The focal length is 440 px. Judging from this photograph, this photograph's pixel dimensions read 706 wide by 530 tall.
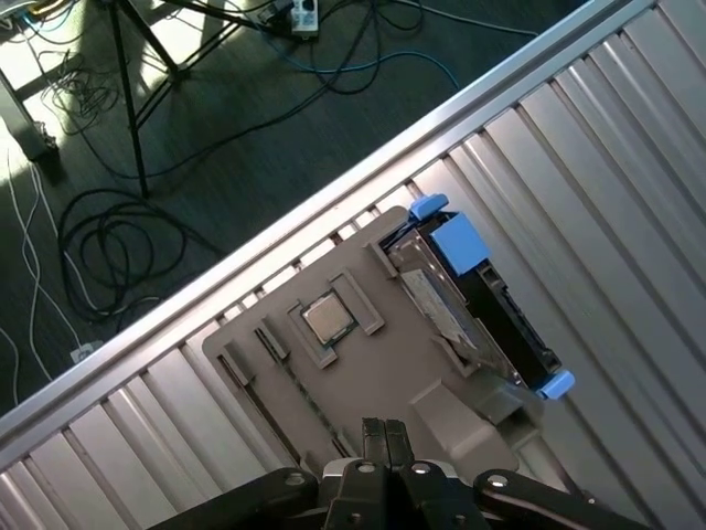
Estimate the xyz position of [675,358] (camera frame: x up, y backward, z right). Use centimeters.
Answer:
(-7.7, -38.2, 28.6)

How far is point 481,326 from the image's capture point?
226 mm

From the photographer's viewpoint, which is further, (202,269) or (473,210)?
(202,269)

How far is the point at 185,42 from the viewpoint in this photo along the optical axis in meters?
1.220

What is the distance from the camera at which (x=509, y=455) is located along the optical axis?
0.752 feet

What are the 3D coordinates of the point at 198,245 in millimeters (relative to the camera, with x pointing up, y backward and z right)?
(70, -1203, -428)

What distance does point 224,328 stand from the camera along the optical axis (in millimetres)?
366

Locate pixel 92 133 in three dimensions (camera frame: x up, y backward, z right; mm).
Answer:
(386, -1210, -732)

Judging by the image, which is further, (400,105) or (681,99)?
(400,105)

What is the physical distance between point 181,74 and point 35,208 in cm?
55.3

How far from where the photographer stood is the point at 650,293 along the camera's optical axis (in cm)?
38.4

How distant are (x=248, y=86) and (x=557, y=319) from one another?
111.9 centimetres

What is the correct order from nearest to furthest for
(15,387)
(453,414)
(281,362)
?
(453,414) → (281,362) → (15,387)

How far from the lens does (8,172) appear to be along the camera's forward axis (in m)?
1.205

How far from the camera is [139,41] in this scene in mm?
1223

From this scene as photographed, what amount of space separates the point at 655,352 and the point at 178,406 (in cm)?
41.9

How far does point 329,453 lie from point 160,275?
3.257 feet

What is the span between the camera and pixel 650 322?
1.255 ft

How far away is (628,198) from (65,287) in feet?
4.369

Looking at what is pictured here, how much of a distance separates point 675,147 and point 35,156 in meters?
1.375

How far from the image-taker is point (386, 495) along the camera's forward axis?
0.101 m

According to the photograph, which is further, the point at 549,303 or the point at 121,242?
the point at 121,242

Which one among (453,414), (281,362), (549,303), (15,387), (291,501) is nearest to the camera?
(291,501)
